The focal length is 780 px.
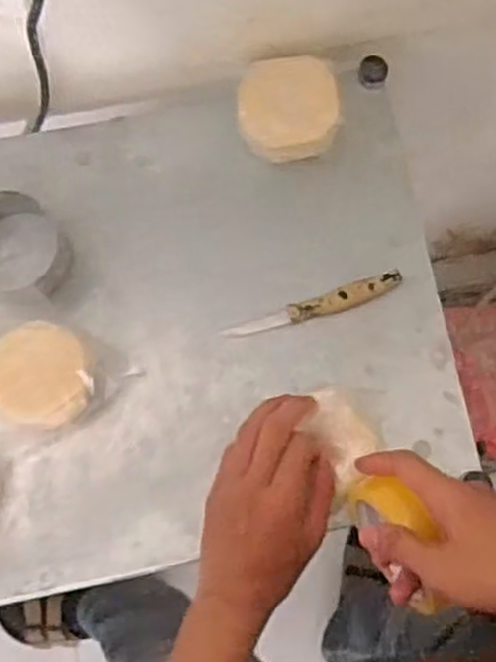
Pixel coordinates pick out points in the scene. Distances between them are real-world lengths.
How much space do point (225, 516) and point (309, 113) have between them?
1.093ft

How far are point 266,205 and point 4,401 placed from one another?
10.49 inches

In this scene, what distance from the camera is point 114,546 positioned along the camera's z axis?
0.621m

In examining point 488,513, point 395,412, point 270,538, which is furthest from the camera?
point 395,412

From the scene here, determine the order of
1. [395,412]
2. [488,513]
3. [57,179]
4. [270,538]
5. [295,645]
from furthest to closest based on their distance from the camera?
1. [295,645]
2. [57,179]
3. [395,412]
4. [270,538]
5. [488,513]

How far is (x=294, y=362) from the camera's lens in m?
0.643

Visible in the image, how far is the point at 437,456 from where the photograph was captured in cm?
61.7

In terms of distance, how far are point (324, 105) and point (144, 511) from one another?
1.188 ft

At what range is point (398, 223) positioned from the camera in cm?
66.1

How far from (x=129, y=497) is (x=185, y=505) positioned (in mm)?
46

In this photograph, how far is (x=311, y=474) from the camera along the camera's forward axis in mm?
559

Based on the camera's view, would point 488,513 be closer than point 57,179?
Yes

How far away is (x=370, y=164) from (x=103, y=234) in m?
0.239

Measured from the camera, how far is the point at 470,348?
113.3 cm

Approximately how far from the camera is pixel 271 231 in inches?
26.37

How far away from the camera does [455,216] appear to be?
125.9 cm

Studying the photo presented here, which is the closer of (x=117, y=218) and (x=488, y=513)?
(x=488, y=513)

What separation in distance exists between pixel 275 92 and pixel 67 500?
1.222 ft

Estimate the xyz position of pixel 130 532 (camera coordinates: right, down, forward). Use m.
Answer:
(-0.093, 0.161, 0.625)

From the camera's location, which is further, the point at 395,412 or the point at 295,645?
the point at 295,645

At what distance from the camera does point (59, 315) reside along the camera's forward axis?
0.665 metres

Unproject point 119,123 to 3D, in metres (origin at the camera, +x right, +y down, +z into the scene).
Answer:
(-0.114, -0.186, 0.716)

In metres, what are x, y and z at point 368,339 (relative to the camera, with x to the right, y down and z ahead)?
(0.102, 0.007, 0.646)
